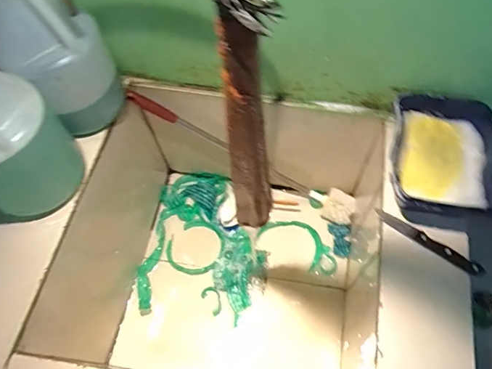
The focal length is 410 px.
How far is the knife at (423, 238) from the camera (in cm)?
64.2
